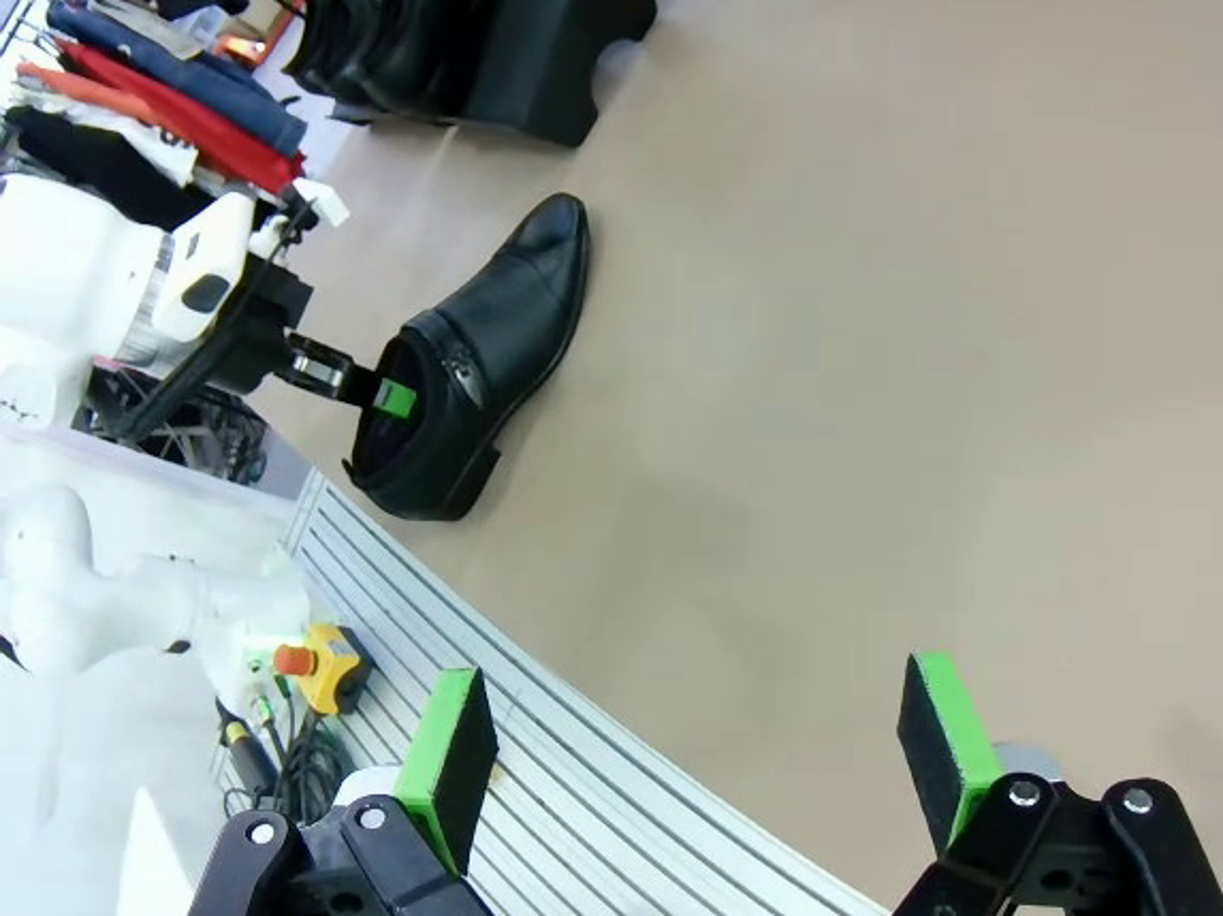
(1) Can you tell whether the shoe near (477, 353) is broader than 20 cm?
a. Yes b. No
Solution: b
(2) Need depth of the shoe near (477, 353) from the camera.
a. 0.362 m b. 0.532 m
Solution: b
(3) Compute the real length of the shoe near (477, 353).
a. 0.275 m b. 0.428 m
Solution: a
